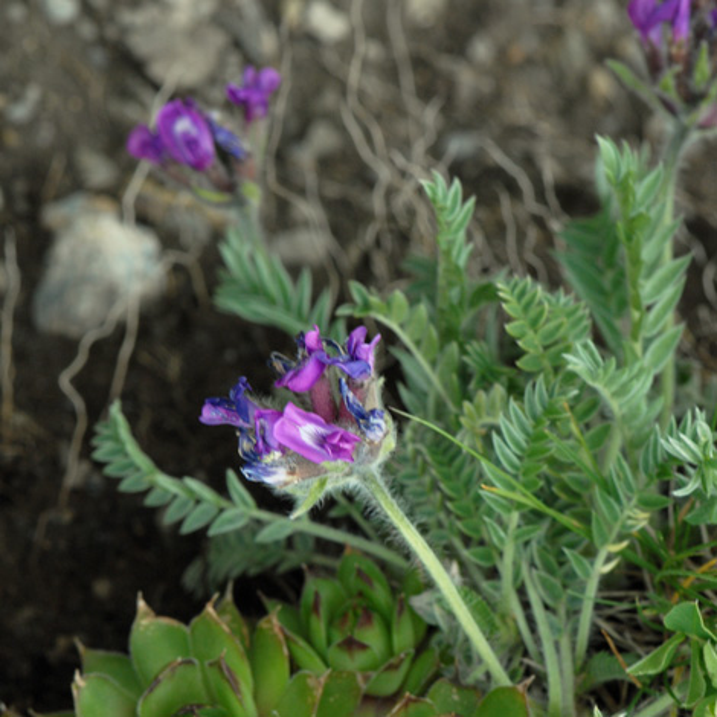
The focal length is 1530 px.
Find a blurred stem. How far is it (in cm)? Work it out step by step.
Position in the image: (434, 571)
Edges: (366, 472), (508, 684)
Size in pixels = √((508 − 366)² + (684 − 472)²) = 255 px
Physical size ≈ 4.1 cm
Depth = focal length × physical size / size in pixels = 1530 × 4.1 / 255 = 24.6 cm
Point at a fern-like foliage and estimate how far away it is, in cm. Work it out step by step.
Position in the image: (206, 508)
Edges: (93, 441), (304, 560)
Size in pixels = √((304 − 93)² + (560 − 441)²) = 242 px
Physical size ≈ 4.7 cm
Depth = focal length × physical size / size in pixels = 1530 × 4.7 / 242 = 29.7 cm
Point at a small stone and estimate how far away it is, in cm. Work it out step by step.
Position in the image: (93, 267)
Edges: (49, 331), (122, 223)
Size in pixels = √((122 − 49)² + (331 − 223)²) = 130 px
Physical size ≈ 3.2 cm
Depth = focal length × physical size / size in pixels = 1530 × 3.2 / 130 = 37.7 cm
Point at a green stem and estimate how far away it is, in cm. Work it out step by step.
Position in the image: (667, 257)
Edges: (664, 427), (676, 122)
Size in pixels = √((676 − 664)² + (427 − 122)²) = 305 px
Physical size ≈ 6.0 cm
Depth = focal length × physical size / size in pixels = 1530 × 6.0 / 305 = 30.1 cm
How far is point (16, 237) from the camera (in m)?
0.380
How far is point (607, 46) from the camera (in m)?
0.417
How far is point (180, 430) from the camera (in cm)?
36.3
